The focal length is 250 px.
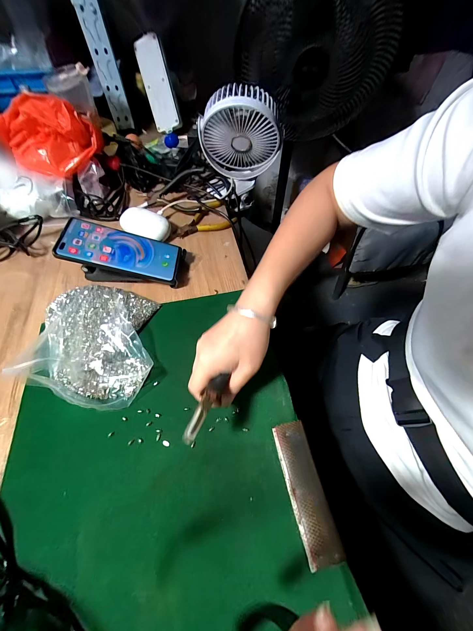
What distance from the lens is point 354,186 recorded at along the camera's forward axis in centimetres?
26.2

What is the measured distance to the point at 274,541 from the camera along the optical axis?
0.754ft

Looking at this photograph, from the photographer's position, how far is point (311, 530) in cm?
23.0

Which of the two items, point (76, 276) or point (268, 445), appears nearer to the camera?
point (268, 445)

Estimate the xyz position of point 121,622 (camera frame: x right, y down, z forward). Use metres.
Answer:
(-0.095, 0.254, 0.205)

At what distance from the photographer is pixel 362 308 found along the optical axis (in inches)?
55.18

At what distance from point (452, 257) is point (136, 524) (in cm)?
37.1

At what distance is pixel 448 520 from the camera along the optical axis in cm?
27.7

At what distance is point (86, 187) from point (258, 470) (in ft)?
2.000

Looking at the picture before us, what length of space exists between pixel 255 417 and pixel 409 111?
162.8cm

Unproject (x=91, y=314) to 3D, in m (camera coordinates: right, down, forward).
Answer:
(-0.193, -0.002, 0.329)

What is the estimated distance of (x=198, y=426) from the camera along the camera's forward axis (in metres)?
0.213

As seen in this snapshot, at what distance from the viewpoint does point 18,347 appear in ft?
1.105

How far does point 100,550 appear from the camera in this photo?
0.228m

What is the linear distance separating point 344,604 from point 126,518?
0.205 meters

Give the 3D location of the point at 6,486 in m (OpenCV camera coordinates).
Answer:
(-0.237, 0.176, 0.255)

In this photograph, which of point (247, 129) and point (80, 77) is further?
point (80, 77)

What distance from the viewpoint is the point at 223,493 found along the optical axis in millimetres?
249

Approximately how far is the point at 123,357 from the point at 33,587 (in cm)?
20.9

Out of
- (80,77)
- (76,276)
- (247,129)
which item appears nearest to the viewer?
(76,276)

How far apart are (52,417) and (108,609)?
0.605 ft

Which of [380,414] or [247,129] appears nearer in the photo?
[380,414]

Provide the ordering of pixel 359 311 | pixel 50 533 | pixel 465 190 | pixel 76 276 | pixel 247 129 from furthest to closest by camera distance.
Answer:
pixel 359 311, pixel 247 129, pixel 76 276, pixel 50 533, pixel 465 190
